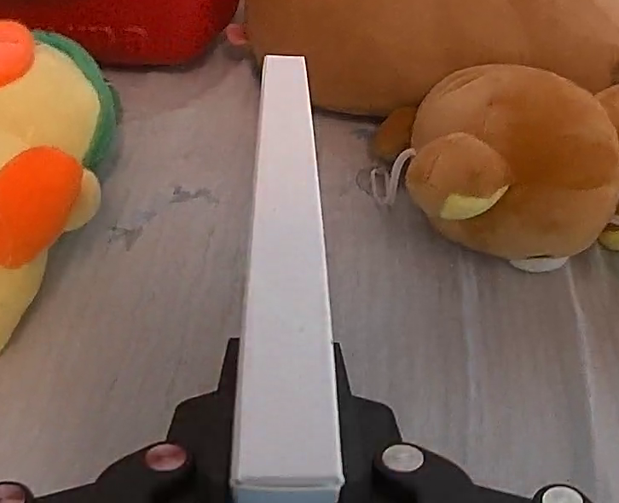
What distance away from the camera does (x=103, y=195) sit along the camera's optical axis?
275 mm

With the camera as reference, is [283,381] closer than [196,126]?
Yes

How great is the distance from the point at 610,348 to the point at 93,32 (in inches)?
14.53

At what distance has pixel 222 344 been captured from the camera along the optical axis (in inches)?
8.98

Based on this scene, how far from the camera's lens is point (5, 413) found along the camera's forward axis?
19.0 cm

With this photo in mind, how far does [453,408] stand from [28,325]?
7.76 inches

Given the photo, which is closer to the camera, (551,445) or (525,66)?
(551,445)

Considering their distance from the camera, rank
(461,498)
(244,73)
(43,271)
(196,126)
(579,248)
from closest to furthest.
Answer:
(461,498) < (43,271) < (579,248) < (196,126) < (244,73)

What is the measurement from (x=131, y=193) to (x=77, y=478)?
0.158m

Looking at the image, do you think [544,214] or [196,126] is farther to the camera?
[196,126]

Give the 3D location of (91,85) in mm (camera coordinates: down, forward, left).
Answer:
(-85, 245, 112)

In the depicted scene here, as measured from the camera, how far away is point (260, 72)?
36.3 centimetres

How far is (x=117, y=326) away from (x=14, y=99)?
11.4cm

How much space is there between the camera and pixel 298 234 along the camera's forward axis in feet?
0.342

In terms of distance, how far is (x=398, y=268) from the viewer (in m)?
0.267

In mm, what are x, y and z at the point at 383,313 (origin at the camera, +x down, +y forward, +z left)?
(30, 249, -35)

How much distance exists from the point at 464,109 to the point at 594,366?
0.479ft

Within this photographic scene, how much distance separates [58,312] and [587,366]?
26.2cm

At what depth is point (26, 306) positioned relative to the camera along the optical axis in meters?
0.205

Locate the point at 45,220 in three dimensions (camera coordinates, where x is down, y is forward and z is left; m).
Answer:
(-0.011, 0.175, 0.096)

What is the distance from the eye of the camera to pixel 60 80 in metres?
0.223

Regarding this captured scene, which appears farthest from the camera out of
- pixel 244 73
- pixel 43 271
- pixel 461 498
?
pixel 244 73

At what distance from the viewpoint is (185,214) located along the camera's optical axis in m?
0.274
